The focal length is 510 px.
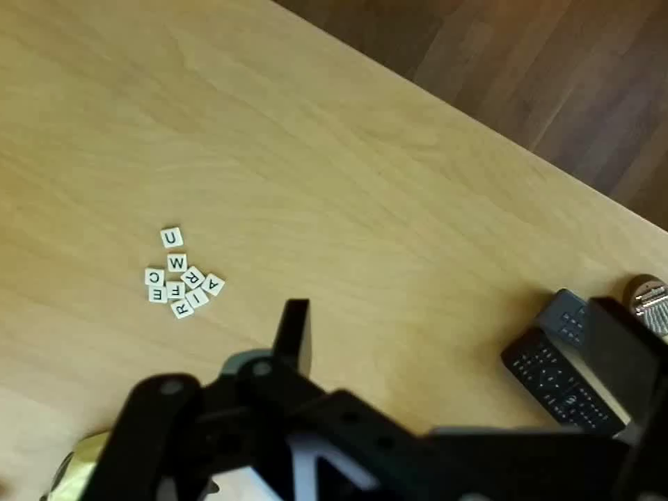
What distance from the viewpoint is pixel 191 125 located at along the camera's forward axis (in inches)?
19.66

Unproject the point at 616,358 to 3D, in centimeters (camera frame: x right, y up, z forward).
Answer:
(7.8, -3.0, 13.9)

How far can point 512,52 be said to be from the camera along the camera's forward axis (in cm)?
131.3

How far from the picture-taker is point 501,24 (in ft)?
4.26

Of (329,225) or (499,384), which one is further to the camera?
(499,384)

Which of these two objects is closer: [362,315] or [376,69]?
[376,69]

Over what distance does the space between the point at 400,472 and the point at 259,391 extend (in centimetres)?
4.1

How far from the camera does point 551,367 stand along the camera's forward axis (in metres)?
0.53

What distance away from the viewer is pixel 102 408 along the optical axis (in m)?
0.61

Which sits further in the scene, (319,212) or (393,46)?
(393,46)

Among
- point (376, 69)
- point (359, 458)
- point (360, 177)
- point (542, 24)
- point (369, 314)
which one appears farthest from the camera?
point (542, 24)

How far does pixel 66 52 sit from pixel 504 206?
442 mm

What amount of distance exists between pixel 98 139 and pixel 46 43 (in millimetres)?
93

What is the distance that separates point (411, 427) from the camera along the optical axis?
1.967 feet

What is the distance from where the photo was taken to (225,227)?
0.53m

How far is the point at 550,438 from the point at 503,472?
15 millimetres

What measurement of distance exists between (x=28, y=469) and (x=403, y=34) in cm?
120.0

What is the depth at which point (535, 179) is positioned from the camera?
0.50 metres

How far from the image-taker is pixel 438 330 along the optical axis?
557 mm

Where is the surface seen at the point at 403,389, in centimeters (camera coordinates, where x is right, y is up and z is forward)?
(8.0, -16.0, 58.4)

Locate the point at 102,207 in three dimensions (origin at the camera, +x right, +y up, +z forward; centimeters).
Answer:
(-23.4, 4.4, 53.0)

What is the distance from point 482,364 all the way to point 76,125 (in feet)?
1.60

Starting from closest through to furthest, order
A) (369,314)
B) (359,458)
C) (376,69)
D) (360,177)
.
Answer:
(359,458)
(376,69)
(360,177)
(369,314)
